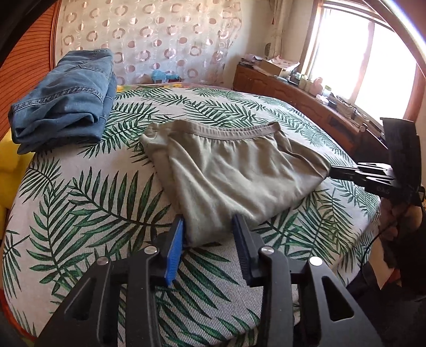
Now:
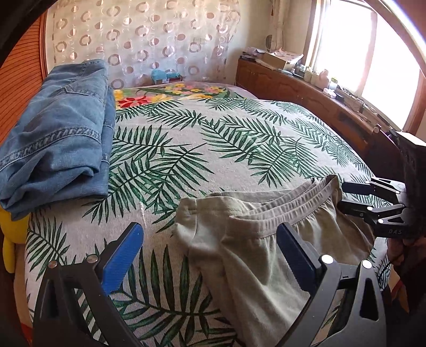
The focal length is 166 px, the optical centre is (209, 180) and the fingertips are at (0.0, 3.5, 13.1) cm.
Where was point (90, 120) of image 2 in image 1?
[98, 86]
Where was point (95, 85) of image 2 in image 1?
[103, 66]
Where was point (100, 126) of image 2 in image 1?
[104, 93]
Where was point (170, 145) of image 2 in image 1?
[156, 114]
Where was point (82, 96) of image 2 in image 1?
[93, 71]
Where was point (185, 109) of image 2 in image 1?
[174, 94]
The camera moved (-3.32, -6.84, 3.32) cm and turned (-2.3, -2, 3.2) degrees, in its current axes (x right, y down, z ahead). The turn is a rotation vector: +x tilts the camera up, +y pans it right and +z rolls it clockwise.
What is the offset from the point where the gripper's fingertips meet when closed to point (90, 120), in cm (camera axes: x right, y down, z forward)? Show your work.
Same point in image 1: (98, 86)
Lens distortion: too large to triangulate
Depth ≈ 13.8 cm
Right of the camera ≈ -13.0 cm
Down from the camera ≈ -6.6 cm
Offset = (right, down, depth) − fingertips = (-13.0, -6.6, 13.8) − (0.0, 3.5, 13.1) = (-13.0, -10.1, 0.7) cm
Between the fingers? no
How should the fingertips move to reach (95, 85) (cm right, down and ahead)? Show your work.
Same point in image 1: (103, 66)
Lens distortion: too large to triangulate
Depth ≈ 16.3 cm
Right of the camera ≈ -16.1 cm
Down from the camera ≈ -13.4 cm
Offset = (right, down, depth) − fingertips = (-16.1, -13.4, 16.3) − (0.0, 3.5, 13.1) = (-16.1, -16.9, 3.2) cm
Between the fingers? no
